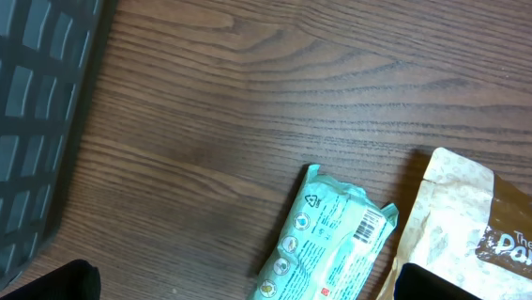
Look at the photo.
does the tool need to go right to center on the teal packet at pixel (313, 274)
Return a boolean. true
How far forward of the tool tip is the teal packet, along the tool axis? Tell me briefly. That'd be 10.0 cm.
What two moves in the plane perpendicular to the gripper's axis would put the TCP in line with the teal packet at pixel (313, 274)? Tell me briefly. You'd move 5.3 cm to the right and 9.8 cm down.
